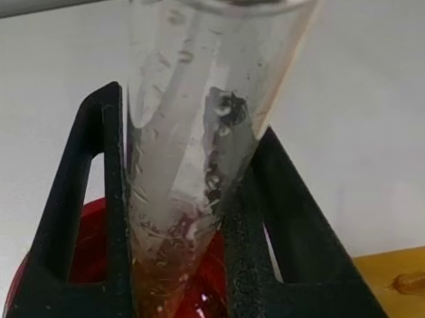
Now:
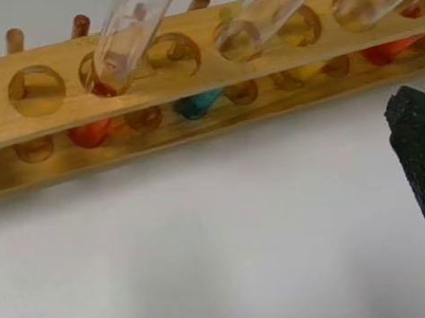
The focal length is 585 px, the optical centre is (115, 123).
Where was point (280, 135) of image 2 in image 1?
out of view
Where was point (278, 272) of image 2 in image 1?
out of view
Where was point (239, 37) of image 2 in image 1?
out of view
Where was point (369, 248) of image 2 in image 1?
out of view
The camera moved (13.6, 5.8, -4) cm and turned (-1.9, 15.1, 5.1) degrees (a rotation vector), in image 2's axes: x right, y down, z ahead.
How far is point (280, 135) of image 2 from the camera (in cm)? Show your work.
In image 1: out of view, so can't triangulate
Depth ≈ 33.1 cm
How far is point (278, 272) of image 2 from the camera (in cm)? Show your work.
In image 1: out of view, so can't triangulate
Depth ≈ 30.3 cm
